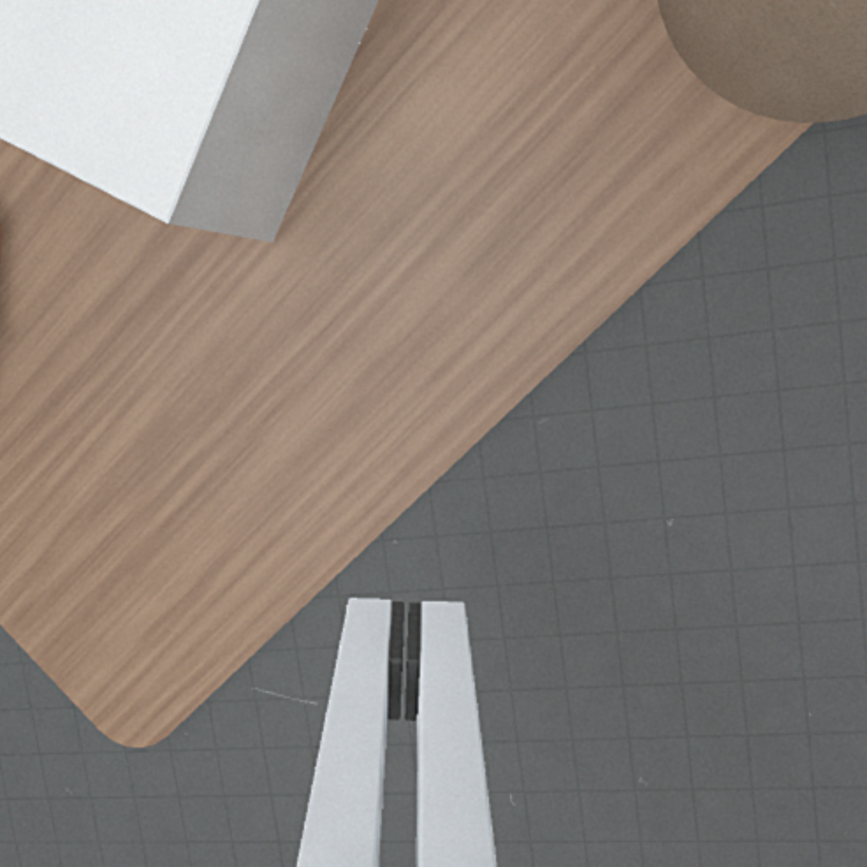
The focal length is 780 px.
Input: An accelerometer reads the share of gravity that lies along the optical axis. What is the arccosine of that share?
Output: approximately 13 deg
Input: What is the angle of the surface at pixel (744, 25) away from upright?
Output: approximately 3 deg
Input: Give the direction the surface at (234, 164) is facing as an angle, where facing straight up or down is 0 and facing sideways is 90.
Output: approximately 90 deg
